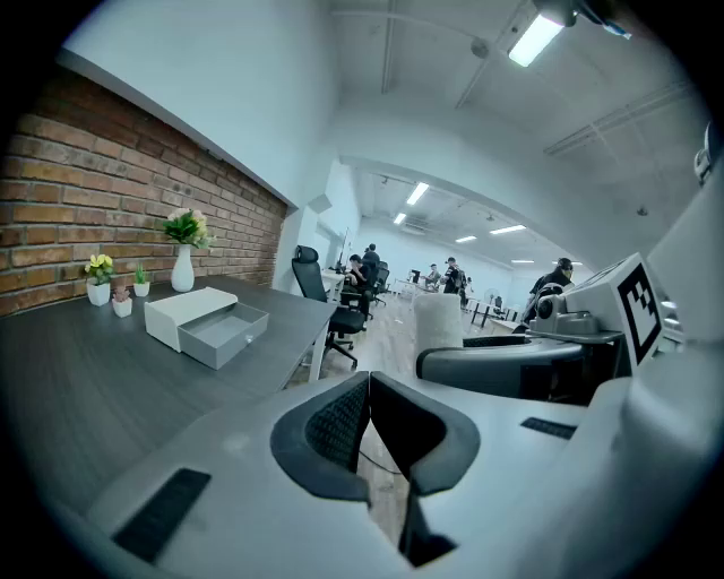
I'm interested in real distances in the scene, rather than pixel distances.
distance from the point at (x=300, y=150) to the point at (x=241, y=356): 1.61 meters.
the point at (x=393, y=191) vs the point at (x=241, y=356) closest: The point at (x=241, y=356).
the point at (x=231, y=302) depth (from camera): 0.44 meters.
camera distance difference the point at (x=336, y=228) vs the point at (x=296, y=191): 1.63 meters.
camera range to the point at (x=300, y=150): 1.18 meters.
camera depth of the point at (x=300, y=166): 1.29 meters.
